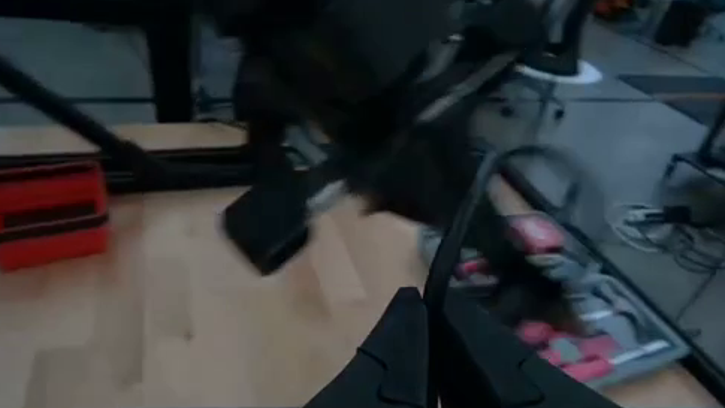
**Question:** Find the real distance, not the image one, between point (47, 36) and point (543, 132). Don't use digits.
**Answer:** three hundred twenty-six centimetres

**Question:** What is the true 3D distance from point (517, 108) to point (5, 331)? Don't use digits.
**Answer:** three hundred thirty-three centimetres

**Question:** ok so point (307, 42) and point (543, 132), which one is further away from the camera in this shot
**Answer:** point (543, 132)

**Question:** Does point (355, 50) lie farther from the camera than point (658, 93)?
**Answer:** nope

